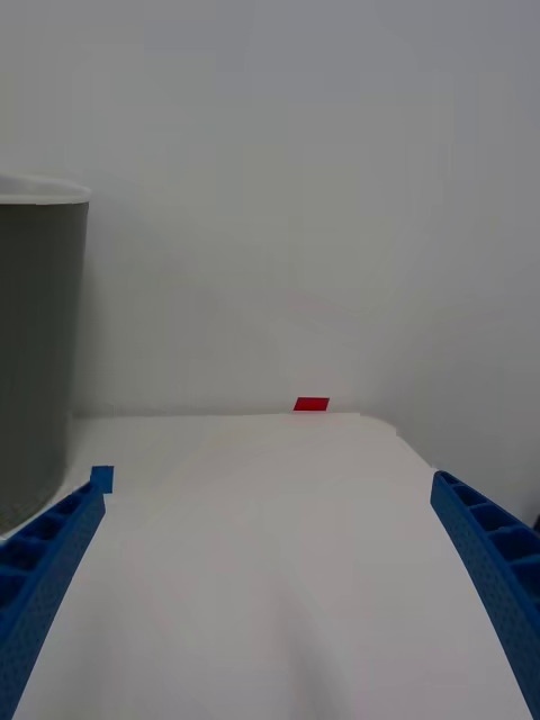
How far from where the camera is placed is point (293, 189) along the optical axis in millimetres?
417

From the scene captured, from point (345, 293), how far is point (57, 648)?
0.395 meters

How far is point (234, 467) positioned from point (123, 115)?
1.051 ft

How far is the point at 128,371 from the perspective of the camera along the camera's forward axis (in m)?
0.460

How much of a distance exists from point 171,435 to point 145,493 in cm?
9.1

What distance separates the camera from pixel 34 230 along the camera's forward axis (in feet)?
0.775

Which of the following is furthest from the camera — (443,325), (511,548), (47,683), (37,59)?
(443,325)

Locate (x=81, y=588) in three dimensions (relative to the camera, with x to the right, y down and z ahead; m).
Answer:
(-0.120, 0.147, 0.281)

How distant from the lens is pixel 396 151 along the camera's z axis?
1.402 ft

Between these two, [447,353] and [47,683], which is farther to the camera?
[447,353]

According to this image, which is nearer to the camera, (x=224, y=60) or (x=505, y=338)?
(x=224, y=60)

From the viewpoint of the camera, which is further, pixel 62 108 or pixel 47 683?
pixel 62 108

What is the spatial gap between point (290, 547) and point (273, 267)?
0.264 metres

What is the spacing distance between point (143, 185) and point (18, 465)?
24.6cm

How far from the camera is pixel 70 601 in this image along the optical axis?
0.892 feet

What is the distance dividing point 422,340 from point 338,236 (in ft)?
0.601

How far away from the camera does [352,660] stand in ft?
0.872

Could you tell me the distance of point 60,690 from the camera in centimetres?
22.7

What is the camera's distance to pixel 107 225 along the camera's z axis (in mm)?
388

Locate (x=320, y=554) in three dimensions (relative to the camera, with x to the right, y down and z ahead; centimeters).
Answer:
(4.0, 15.0, 34.1)

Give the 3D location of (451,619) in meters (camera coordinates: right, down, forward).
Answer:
(0.128, 0.180, 0.305)

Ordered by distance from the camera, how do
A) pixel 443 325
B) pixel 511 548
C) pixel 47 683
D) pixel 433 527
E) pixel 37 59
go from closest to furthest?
1. pixel 511 548
2. pixel 47 683
3. pixel 37 59
4. pixel 433 527
5. pixel 443 325

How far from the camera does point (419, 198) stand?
458 mm
